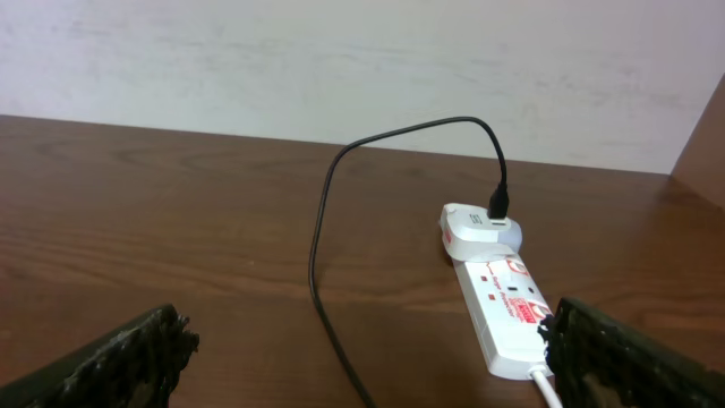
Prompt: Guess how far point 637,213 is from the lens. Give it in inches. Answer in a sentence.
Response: The depth of point 637,213 is 20.3 in.

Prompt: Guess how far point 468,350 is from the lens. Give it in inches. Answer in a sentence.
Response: The depth of point 468,350 is 11.4 in.

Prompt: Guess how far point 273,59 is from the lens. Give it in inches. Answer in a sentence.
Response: The depth of point 273,59 is 21.8 in.

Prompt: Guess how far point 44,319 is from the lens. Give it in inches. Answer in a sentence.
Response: The depth of point 44,319 is 11.2 in.

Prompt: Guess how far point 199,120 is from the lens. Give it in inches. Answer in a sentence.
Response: The depth of point 199,120 is 23.7 in.

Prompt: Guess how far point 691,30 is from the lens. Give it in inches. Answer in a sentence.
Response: The depth of point 691,30 is 20.9 in.

